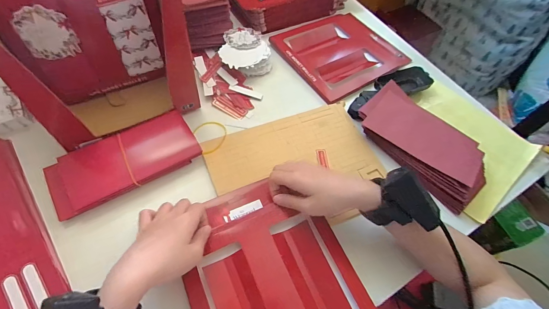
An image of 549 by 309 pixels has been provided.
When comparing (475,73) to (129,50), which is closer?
(129,50)

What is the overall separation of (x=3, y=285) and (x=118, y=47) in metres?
0.336

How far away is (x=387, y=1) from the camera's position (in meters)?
1.158

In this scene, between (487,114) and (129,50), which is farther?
(487,114)

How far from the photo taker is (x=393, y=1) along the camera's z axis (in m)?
1.179

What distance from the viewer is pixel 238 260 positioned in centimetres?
35.2

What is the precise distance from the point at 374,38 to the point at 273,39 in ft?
0.788

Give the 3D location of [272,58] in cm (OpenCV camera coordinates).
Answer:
(-0.3, -18.8, 55.9)

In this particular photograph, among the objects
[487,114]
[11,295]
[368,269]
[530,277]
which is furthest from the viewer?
[530,277]

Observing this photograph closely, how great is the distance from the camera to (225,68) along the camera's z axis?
520mm

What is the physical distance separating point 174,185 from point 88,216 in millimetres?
113

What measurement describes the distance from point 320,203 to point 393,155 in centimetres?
18.1

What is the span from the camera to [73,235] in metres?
0.361

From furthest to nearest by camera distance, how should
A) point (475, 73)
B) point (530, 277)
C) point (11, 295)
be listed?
point (475, 73) > point (530, 277) > point (11, 295)

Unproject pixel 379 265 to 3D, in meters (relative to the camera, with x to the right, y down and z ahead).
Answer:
(0.155, 0.164, 0.422)

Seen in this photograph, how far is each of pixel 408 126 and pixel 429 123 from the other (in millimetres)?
39

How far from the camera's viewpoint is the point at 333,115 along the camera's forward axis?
0.501m

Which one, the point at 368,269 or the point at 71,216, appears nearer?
the point at 71,216

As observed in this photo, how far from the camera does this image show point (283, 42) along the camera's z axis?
0.577 metres

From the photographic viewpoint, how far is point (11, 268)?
0.329m

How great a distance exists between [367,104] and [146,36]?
36.9 centimetres

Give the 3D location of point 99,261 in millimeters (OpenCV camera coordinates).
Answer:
(-217, 132, 354)

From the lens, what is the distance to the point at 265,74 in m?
0.543
